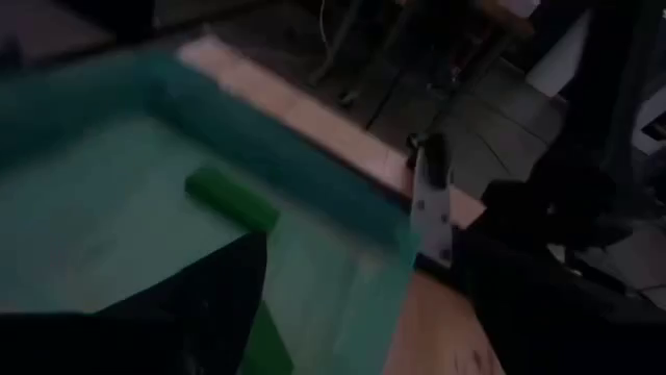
Q1. how far left-right is the green block near (211, 186) relative to the hand
Answer in centimeters. No need to be exact. Positive means left.
A1. 11

Q2. What is the projected distance from the fingertips to the green block near (211, 186) along the approach direction in centimeters? No need to be exact.
A2. 15

